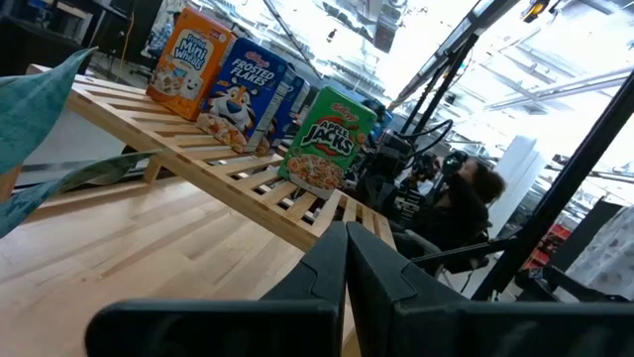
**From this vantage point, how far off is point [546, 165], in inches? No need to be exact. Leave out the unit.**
179

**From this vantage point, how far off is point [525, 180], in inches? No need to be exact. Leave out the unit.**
183

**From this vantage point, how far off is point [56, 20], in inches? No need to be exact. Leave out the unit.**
127

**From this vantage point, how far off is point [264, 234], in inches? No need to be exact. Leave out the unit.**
25

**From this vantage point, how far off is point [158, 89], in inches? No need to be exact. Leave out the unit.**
16

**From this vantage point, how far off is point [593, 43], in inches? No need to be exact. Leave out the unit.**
129

